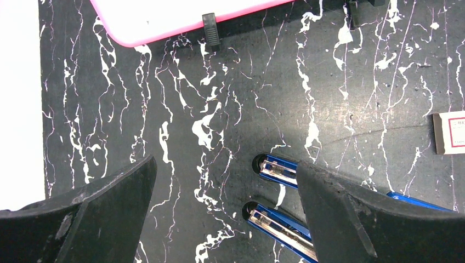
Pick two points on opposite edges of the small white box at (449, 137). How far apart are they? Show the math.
Physical span ≈ 3.8 cm
Endpoints: (448, 112), (451, 153)
Apparent span = √((451 - 448)² + (153 - 112)²) = 41 px
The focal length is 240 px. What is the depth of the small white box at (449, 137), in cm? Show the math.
Distance = focal length · physical span / apparent span = 240 · 3.8 / 41 = 22.2 cm
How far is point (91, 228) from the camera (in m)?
0.081
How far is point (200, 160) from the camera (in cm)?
28.8
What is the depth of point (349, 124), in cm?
24.6
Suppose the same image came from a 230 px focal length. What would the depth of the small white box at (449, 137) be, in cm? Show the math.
Distance = focal length · physical span / apparent span = 230 · 3.8 / 41 = 21.3 cm
